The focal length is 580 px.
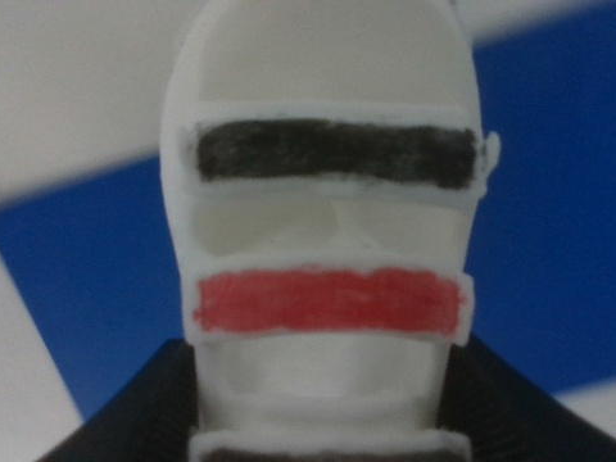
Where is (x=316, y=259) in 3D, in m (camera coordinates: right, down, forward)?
(0.001, 0.004, 0.083)

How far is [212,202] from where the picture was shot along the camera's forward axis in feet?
0.28

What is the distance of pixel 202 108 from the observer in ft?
0.28

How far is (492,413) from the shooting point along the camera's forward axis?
0.290 feet

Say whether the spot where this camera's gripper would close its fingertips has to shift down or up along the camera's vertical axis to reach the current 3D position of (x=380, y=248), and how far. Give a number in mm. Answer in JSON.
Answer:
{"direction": "up", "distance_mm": 27}

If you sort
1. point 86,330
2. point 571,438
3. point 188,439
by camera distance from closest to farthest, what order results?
point 571,438 → point 188,439 → point 86,330

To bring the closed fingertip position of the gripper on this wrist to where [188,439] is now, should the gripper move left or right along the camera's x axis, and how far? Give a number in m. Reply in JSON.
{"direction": "left", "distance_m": 0.026}

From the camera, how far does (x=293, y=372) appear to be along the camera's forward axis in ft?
0.28

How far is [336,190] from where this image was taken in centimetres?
8.5

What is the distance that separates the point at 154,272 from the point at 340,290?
0.07 meters

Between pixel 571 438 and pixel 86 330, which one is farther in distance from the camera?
pixel 86 330

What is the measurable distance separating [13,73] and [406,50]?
91mm

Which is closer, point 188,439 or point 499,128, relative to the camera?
point 188,439

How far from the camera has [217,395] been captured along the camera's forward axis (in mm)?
89

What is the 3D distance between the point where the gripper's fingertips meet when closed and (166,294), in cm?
4.9

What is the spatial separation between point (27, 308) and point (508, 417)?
11.9 centimetres

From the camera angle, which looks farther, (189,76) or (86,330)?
(86,330)

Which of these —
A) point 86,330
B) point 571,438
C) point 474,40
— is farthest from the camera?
point 86,330

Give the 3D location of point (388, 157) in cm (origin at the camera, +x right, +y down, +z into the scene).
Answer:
(1.2, -1.1, 8.6)

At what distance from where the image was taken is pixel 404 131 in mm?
87

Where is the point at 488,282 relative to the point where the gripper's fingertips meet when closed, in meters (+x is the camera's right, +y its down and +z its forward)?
(0.041, -0.016, 0.026)

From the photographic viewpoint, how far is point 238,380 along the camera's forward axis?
0.09m

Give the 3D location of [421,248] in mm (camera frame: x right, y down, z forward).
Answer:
(17, 3, 89)

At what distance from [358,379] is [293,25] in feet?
0.18

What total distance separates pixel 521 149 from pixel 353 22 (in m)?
0.07

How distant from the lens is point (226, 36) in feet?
0.28

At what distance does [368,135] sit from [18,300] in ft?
0.35
